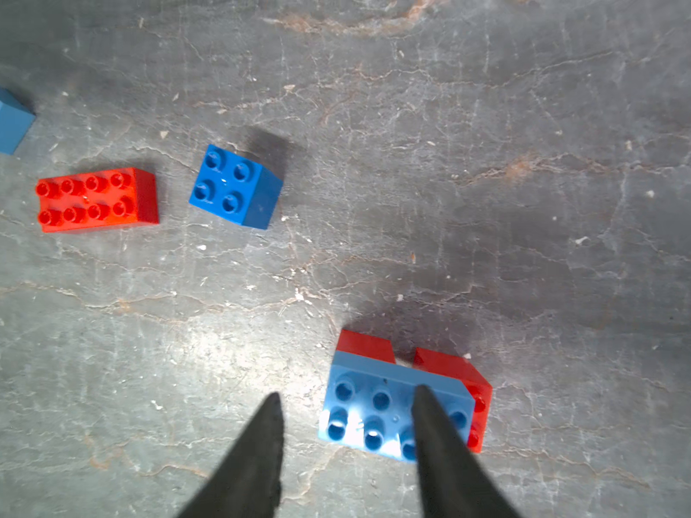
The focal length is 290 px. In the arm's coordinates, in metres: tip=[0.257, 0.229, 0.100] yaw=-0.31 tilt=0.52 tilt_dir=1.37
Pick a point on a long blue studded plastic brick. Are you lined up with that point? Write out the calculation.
Long blue studded plastic brick: at (370, 391)
Spot straight below the gripper: (352, 380)
Offset right in the picture: about 0.008 m
Offset up in the picture: about -0.004 m
Picture right, in the arm's axes = (cos(yaw), sin(yaw)) = (cos(-0.31), sin(-0.31)) = (0.952, -0.305)
Picture up, in the arm's axes = (-sin(yaw), cos(yaw)) = (0.305, 0.952)
Move = offset right * picture right + offset up * picture up = 0.008 * (0.952, -0.305) + (-0.004) * (0.305, 0.952) = (0.006, -0.006) m
Target = tip + move = (0.257, 0.229) + (0.006, -0.006) = (0.263, 0.223) m
Distance to move = sqrt(0.006^2 + (-0.006)^2) = 0.008 m
Lined up (within 0.02 m)? 0.008 < 0.02, so yes
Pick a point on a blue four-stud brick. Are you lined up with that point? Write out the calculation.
Blue four-stud brick: at (238, 187)
Spot straight below the gripper: (352, 380)
Offset right in the picture: about -0.062 m
Offset up in the picture: about 0.084 m
Picture right, in the arm's axes = (cos(yaw), sin(yaw)) = (cos(-0.31), sin(-0.31)) = (0.952, -0.305)
Picture up, in the arm's axes = (-sin(yaw), cos(yaw)) = (0.305, 0.952)
Move = offset right * picture right + offset up * picture up = -0.062 * (0.952, -0.305) + 0.084 * (0.305, 0.952) = (-0.033, 0.099) m
Target = tip + move = (0.257, 0.229) + (-0.033, 0.099) = (0.224, 0.328) m
Distance to move = sqrt((-0.033)^2 + 0.099^2) = 0.104 m
Lined up (within 0.02 m)? 0.104 >= 0.02, so no
